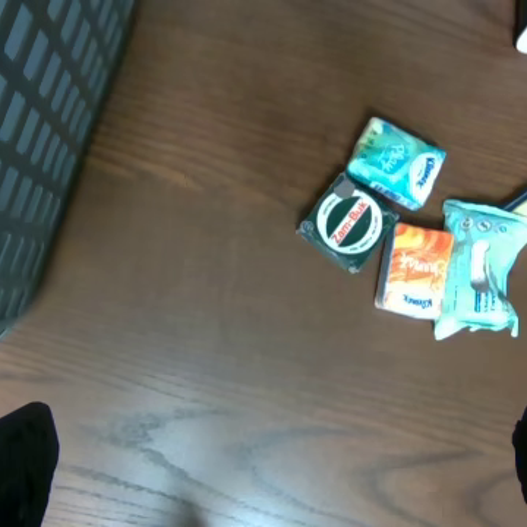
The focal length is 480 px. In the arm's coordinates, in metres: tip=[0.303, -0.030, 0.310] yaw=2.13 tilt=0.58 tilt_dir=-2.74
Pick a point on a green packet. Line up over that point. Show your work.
Green packet: at (347, 226)
Going straight down, the gripper lands at: (242, 343)
Offset right in the picture ~ 0.086 m
Offset up in the picture ~ 0.100 m
Picture right, in the arm's axes = (cos(yaw), sin(yaw)) = (cos(2.13), sin(2.13)) = (-0.531, 0.848)
Picture up, in the arm's axes = (-sin(yaw), cos(yaw)) = (-0.848, -0.531)
Move = offset right * picture right + offset up * picture up = 0.086 * (-0.531, 0.848) + 0.100 * (-0.848, -0.531) = (-0.130, 0.020) m
Goal = tip + move = (0.303, -0.030) + (-0.130, 0.020) = (0.173, -0.010) m
Length of the move = sqrt((-0.130)**2 + 0.020**2) = 0.132 m
Lined up to begin with (within 0.02 m)? 0.132 >= 0.02, so no
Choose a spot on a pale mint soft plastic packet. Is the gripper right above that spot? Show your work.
Pale mint soft plastic packet: at (491, 232)
Going straight down, the gripper lands at: (242, 343)
Offset right in the picture ~ 0.208 m
Offset up in the picture ~ 0.096 m
Picture right, in the arm's axes = (cos(yaw), sin(yaw)) = (cos(2.13), sin(2.13)) = (-0.531, 0.848)
Picture up, in the arm's axes = (-sin(yaw), cos(yaw)) = (-0.848, -0.531)
Move = offset right * picture right + offset up * picture up = 0.208 * (-0.531, 0.848) + 0.096 * (-0.848, -0.531) = (-0.192, 0.125) m
Goal = tip + move = (0.303, -0.030) + (-0.192, 0.125) = (0.111, 0.095) m
Length of the move = sqrt((-0.192)**2 + 0.125**2) = 0.229 m
Lined up (within 0.02 m)? 0.229 >= 0.02, so no
